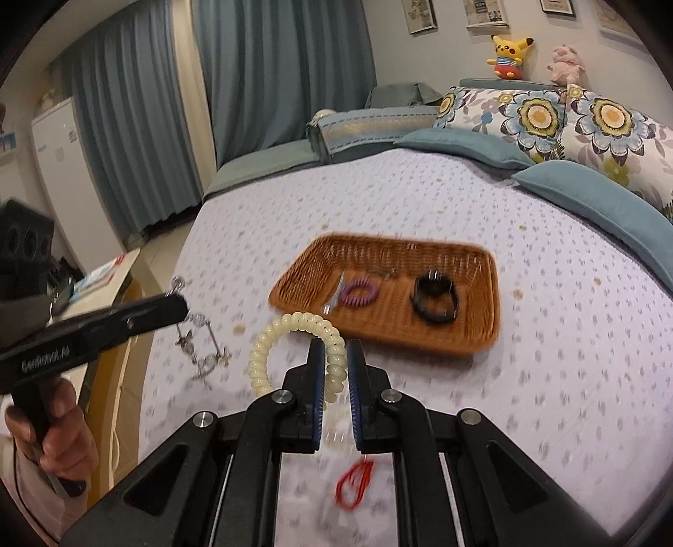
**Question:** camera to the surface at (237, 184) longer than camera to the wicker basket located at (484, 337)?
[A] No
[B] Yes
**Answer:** [B]

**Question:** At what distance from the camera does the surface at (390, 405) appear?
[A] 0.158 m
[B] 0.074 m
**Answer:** [B]

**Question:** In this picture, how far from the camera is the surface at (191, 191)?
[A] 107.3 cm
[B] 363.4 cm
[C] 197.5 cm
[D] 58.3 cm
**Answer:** [C]

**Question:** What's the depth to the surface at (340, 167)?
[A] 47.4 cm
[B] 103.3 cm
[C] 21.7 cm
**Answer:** [B]

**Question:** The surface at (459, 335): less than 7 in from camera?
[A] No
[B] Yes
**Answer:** [A]

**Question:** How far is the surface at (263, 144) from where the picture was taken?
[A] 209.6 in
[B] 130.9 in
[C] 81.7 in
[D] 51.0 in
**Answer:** [C]

